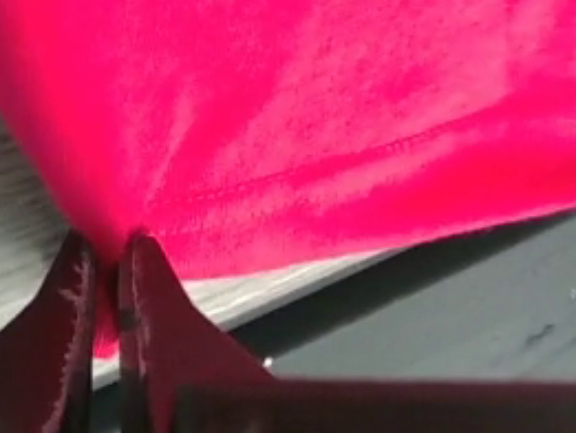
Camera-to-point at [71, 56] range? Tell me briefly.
Estimated at 4.7 inches.
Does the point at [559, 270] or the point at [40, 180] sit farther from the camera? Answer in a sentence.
That would be the point at [559, 270].
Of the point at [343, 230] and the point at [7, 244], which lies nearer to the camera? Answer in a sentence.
The point at [7, 244] is the nearer one.
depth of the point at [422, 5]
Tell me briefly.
Maybe 6.0 inches.
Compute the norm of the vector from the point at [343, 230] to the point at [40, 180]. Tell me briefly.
roughly 2.4 inches
